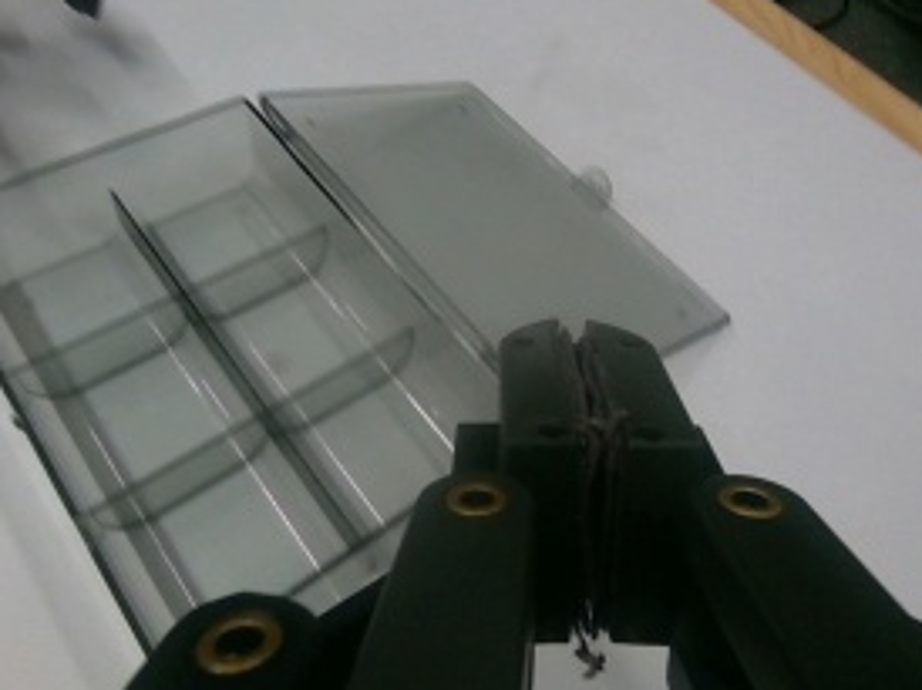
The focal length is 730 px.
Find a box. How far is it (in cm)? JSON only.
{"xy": [203, 388], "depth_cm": 26.7}
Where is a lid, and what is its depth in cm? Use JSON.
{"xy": [492, 217], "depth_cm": 33.7}
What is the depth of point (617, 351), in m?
0.10
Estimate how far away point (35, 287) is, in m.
0.28
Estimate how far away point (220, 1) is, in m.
0.40
